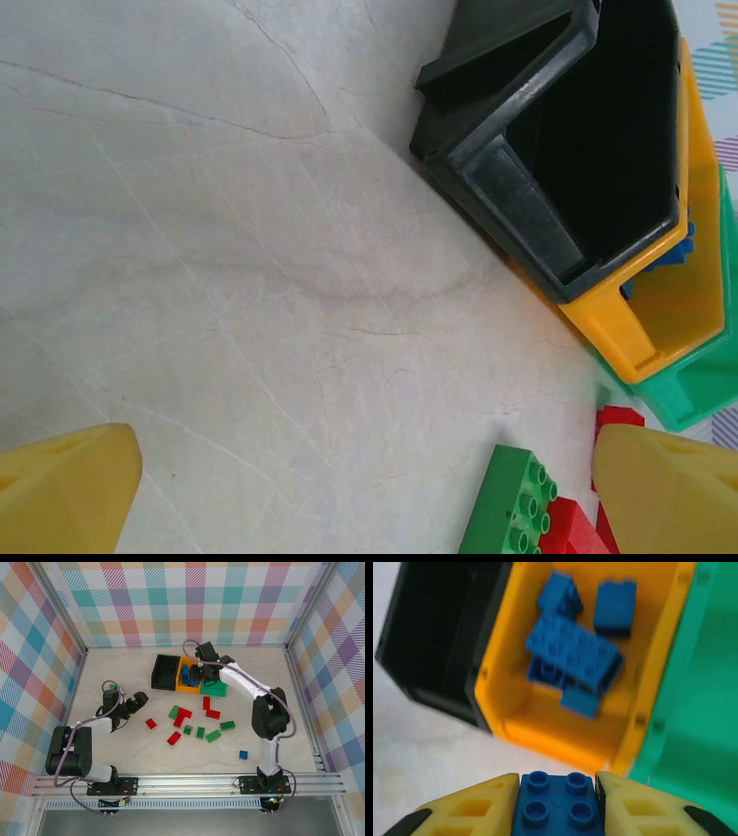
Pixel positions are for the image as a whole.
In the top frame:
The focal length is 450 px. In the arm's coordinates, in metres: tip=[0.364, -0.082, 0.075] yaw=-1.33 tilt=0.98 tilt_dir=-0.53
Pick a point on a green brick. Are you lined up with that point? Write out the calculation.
Green brick: at (507, 515)
Going straight down, the gripper lands at: (226, 425)
Offset right in the image: about 0.133 m
Offset up in the image: about -0.051 m
Image right, in the arm's axes = (cos(yaw), sin(yaw)) = (cos(-1.33), sin(-1.33)) = (0.238, -0.971)
Image up, in the arm's axes = (-sin(yaw), cos(yaw)) = (0.971, 0.238)
Move = offset right * image right + offset up * image up = 0.133 * (0.238, -0.971) + (-0.051) * (0.971, 0.238) = (-0.018, -0.141) m
New position = tip + move = (0.364, -0.082) + (-0.018, -0.141) = (0.346, -0.223) m
Distance to move = sqrt((-0.018)^2 + (-0.141)^2) = 0.142 m
Lined up (within 0.02 m)? 0.142 >= 0.02, so no
